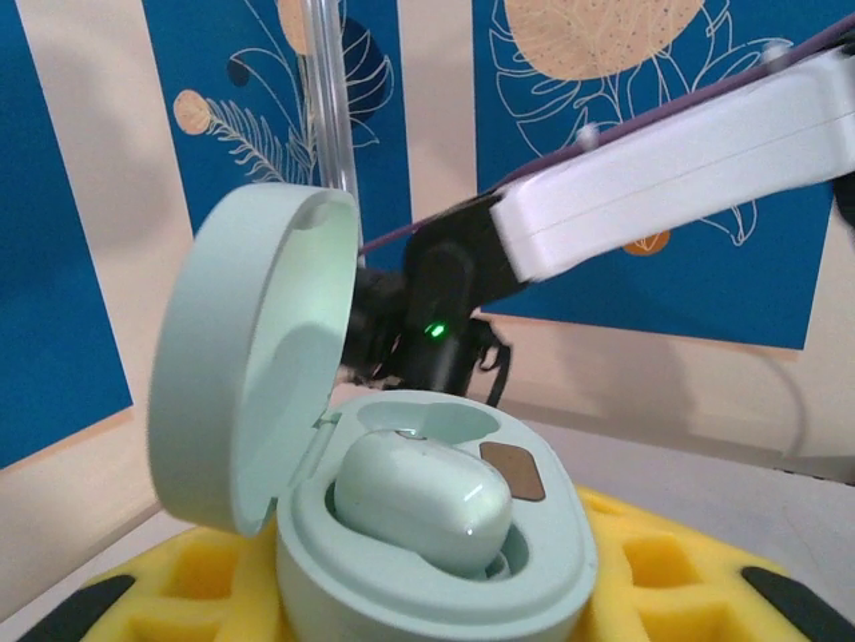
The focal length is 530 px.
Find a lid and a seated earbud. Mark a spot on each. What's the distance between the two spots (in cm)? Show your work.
Lid: pixel (235, 381), depth ≈ 5.3 cm
Seated earbud: pixel (410, 491), depth ≈ 6.0 cm
Difference across the image ≈ 2.2 cm
Depth difference = 6.0 − 5.3 = 0.7 cm
Distance = √(difference across the image² + depth difference²) = √(2.2² + 0.7²) = 2.3 cm
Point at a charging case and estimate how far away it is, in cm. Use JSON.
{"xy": [257, 300], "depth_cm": 5.3}
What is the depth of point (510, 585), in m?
0.053
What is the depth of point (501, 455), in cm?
8.2
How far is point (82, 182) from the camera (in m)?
0.519
